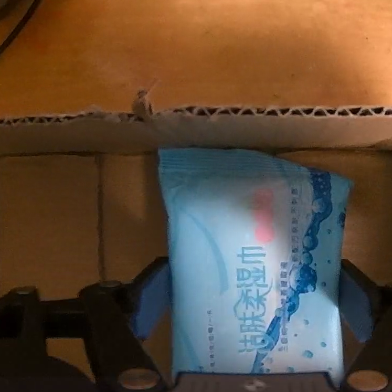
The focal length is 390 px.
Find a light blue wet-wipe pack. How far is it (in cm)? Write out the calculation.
Position in the image: (254, 248)
Opposite edges: (170, 262), (339, 268)
Span in pixels = √((339 − 170)² + (268 − 262)²) = 169 px
Real span ≈ 5.8 cm
Depth = focal length × real span / span in pixels = 390 × 5.8 / 169 = 13.4 cm
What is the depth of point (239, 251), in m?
0.127
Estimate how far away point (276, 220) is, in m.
0.129
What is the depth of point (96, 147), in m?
0.149
